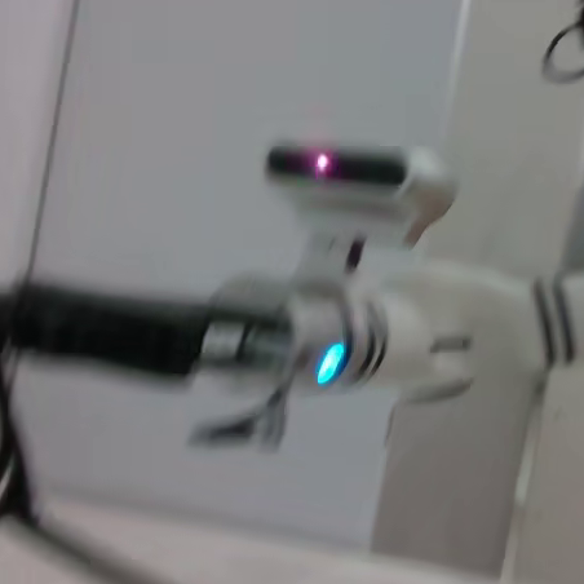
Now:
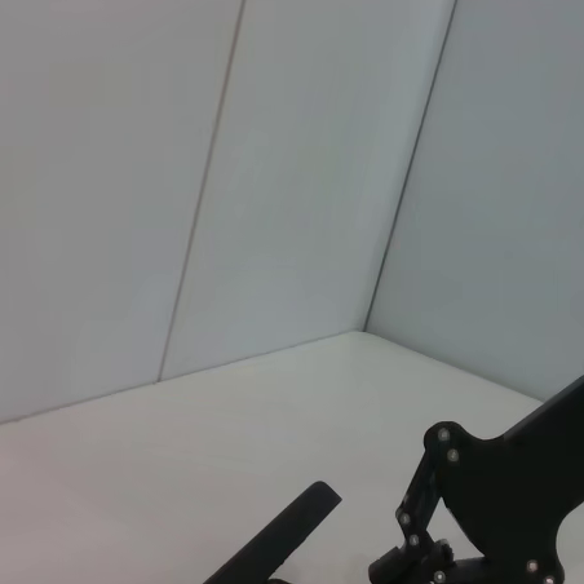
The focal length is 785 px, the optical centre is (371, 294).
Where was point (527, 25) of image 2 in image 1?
[151, 116]
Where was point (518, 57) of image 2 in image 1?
[145, 151]
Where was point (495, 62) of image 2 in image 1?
[120, 157]
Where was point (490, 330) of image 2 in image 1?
[152, 460]
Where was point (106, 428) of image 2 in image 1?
out of view
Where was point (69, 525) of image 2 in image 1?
out of view
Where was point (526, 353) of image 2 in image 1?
[197, 480]
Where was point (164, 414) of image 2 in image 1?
out of view
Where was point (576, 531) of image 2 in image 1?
out of view
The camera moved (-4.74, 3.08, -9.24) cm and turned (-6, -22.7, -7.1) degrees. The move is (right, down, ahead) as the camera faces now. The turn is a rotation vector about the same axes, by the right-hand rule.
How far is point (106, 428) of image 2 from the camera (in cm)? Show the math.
Match in image 1: out of view, so can't triangulate
Depth by eye ≈ 56.4 cm
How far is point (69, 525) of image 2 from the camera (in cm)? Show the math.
Match in image 1: out of view, so can't triangulate
Depth by eye ≈ 44.5 cm
